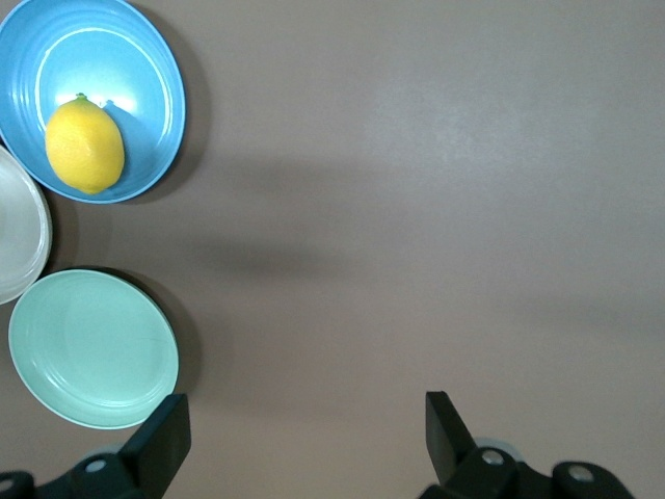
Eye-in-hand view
Operator: Express, in the camera's frame, the shift needed to bring the blue plate at 61,51 to the location of the lemon at 85,146: left/right, up/down, forward/back. Measure in cm.
Robot: Right: 4.5 centimetres, down: 10.3 centimetres, back: 3.4 centimetres.
Operator: Is the lemon too wide to be grasped by fingers that can open only to 10 centimetres?
Robot: No.
